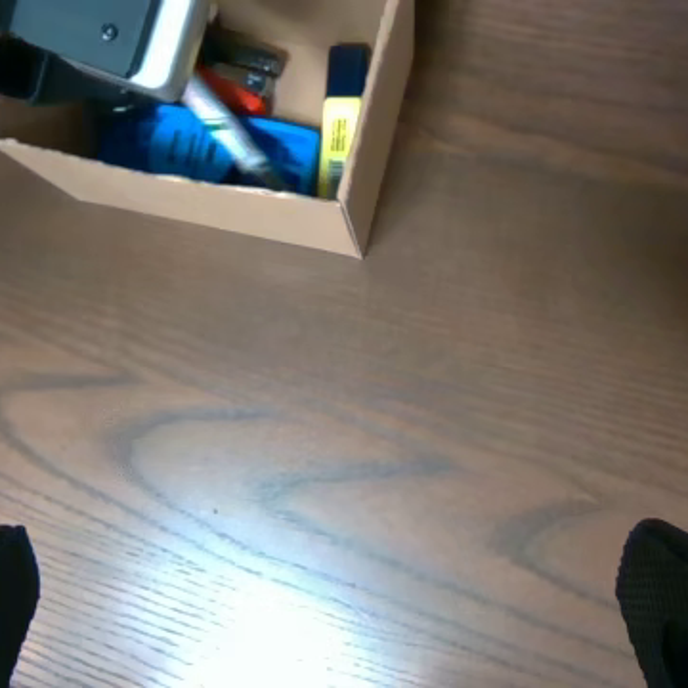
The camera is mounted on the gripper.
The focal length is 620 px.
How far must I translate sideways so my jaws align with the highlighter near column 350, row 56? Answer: right: 0.015 m
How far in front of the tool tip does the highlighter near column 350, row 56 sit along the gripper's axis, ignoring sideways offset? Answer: 0.339 m
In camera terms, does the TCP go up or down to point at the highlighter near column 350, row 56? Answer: up
